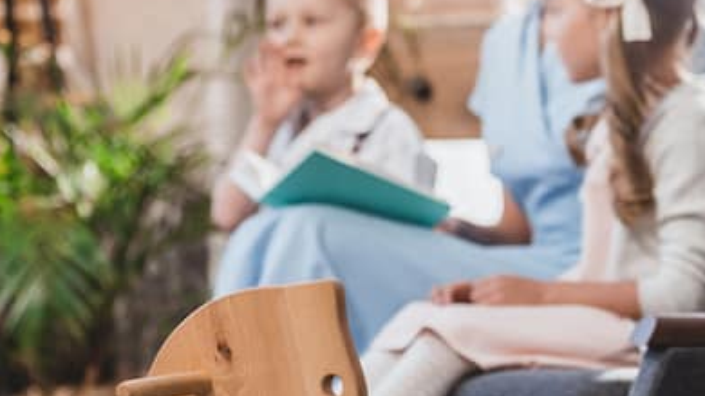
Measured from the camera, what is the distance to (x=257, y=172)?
2.85 meters

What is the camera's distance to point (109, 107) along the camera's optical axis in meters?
3.67

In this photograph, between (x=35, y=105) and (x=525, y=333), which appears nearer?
(x=525, y=333)

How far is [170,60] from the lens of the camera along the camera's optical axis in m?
3.85

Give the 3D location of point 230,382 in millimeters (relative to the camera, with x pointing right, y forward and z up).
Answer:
(-87, 1475, -132)

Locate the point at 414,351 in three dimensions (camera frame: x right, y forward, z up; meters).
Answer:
(0.07, 2.22, -0.16)

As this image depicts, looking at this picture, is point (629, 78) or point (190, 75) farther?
point (190, 75)

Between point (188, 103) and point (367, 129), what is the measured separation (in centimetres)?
103

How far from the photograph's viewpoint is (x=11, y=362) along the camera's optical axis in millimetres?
3766

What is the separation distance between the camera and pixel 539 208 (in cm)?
278

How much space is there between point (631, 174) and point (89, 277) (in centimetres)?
146

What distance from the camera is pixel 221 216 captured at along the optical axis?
2996mm

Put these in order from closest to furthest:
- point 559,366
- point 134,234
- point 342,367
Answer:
point 342,367, point 559,366, point 134,234

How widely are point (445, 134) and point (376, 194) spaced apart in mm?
1322

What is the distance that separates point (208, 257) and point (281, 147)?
2.95 feet

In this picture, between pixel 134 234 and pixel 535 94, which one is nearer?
pixel 535 94

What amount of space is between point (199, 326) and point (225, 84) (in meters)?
2.37

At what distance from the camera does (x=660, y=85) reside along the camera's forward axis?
2.36m

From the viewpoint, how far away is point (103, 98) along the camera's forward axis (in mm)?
3676

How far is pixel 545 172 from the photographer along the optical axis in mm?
2729

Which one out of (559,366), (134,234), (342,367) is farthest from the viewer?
(134,234)

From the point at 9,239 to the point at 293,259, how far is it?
1026 mm

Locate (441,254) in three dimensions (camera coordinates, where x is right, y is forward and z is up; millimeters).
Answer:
(112, 2605, -70)
